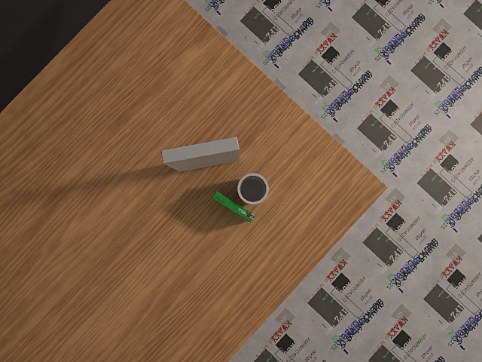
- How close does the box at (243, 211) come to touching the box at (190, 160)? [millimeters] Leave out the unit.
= 49
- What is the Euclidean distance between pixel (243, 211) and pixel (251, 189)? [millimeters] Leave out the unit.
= 65
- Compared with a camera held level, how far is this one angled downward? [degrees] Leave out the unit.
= 87
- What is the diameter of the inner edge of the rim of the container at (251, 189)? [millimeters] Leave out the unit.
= 45
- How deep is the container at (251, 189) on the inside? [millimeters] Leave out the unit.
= 60
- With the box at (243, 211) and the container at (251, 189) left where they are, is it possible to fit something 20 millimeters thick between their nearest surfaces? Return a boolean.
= False
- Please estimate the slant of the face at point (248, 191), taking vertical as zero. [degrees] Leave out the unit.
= 90
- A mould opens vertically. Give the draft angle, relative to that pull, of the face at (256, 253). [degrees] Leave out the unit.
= 90
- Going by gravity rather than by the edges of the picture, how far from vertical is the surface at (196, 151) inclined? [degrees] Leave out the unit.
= 90
